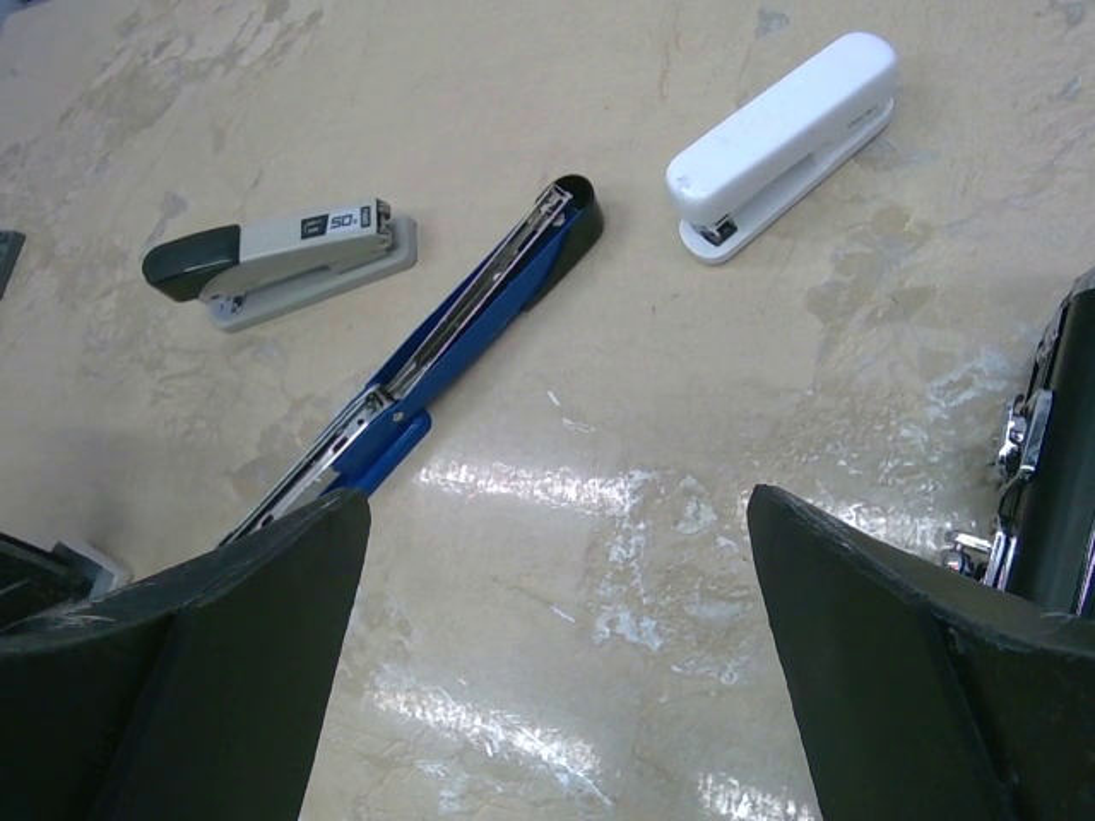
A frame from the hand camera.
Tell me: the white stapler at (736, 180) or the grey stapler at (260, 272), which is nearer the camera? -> The white stapler.
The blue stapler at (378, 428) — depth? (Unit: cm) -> 32.9 centimetres.
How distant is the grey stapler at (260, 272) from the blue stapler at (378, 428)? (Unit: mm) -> 126 millimetres.
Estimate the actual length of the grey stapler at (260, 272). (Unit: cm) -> 14.8 centimetres.
